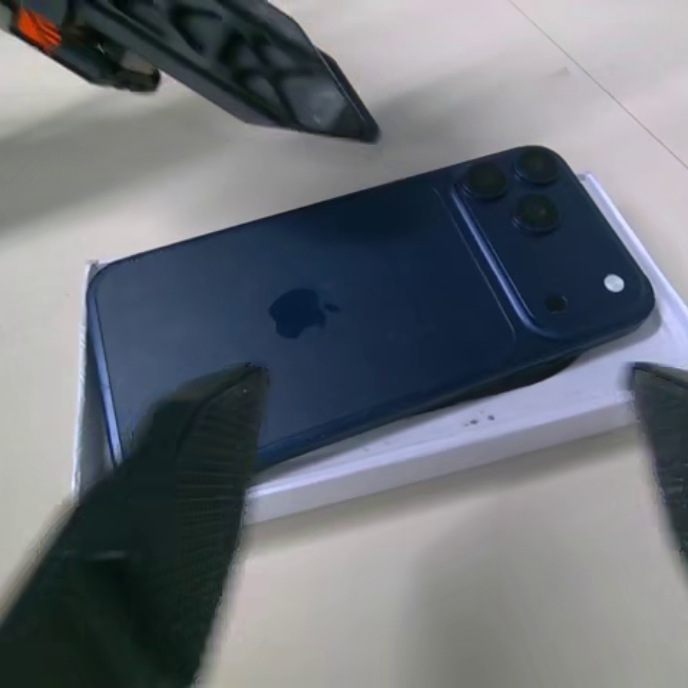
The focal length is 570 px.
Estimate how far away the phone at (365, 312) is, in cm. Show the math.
Real size ≈ 16.3 cm
Endpoints: (103, 389), (618, 240)
Size in pixels = √((618 − 103)² + (389 − 240)²) = 536 px
Distance = focal length × real size ÷ size in pixels = 570 × 16.3 ÷ 536 = 17.3 cm
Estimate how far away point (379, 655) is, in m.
0.14
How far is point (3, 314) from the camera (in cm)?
20.0
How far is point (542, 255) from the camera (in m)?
0.18
